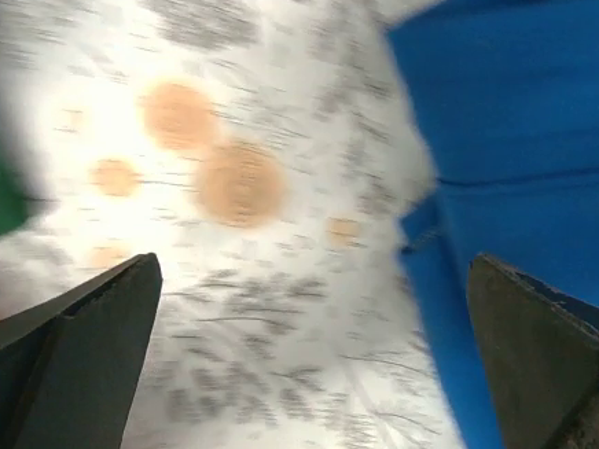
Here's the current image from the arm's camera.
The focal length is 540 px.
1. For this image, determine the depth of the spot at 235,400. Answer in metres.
It's about 0.281 metres away.
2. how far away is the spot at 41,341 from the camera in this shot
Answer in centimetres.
About 9.1 centimetres from the camera.
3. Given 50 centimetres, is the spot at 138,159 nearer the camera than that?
Yes
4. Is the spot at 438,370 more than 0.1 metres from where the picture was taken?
Yes
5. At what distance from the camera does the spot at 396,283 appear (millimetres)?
266 millimetres.
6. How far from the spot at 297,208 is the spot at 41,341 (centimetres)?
Straight line: 16.6 centimetres.
